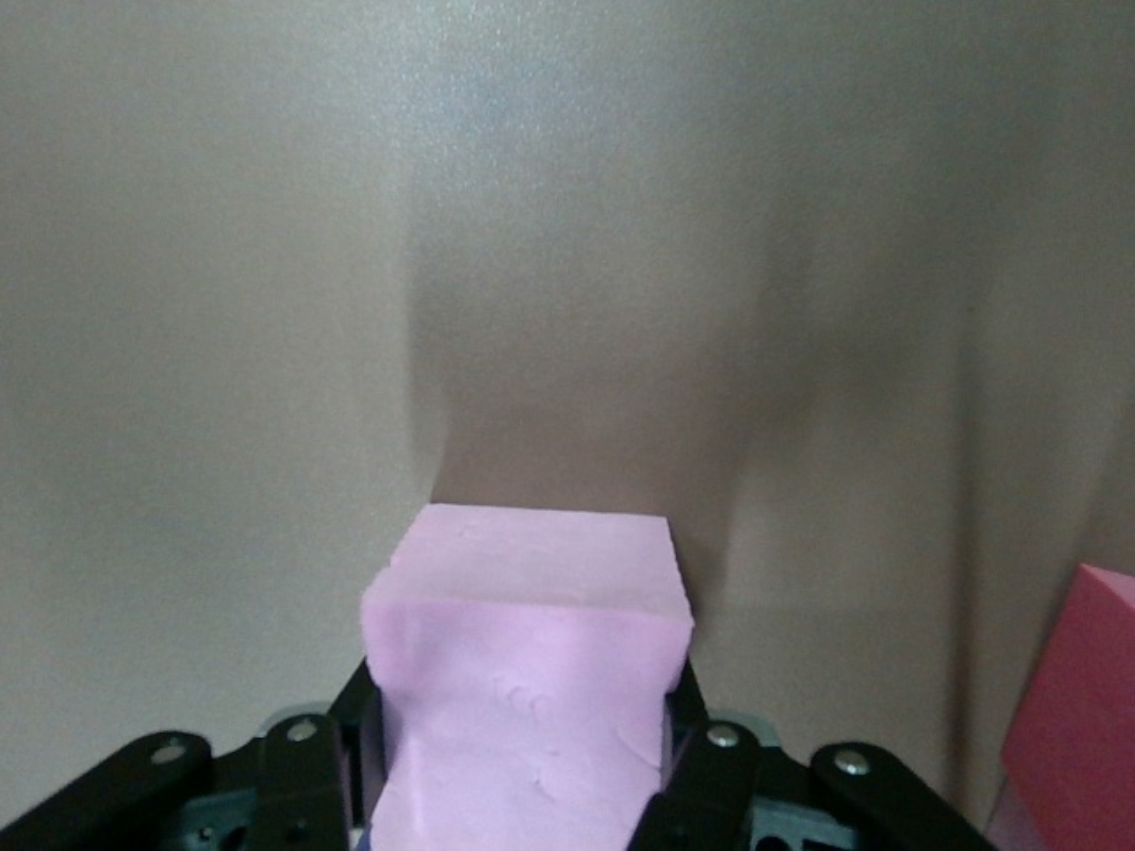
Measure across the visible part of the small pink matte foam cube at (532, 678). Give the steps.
Physical size ≈ 5.8 cm
Edges: (373, 678), (676, 678)
Apparent size = 676 - 373 = 303 px
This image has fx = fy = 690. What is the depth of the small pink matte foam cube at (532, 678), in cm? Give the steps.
Distance from the camera = focal length × physical size / apparent size = 690 × 5.8 / 303 = 13.2 cm
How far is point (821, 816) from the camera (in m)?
0.10
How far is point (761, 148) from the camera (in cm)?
15.8
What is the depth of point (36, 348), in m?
0.18
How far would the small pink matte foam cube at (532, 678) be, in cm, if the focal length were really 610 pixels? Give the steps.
Distance from the camera = focal length × physical size / apparent size = 610 × 5.8 / 303 = 11.7 cm
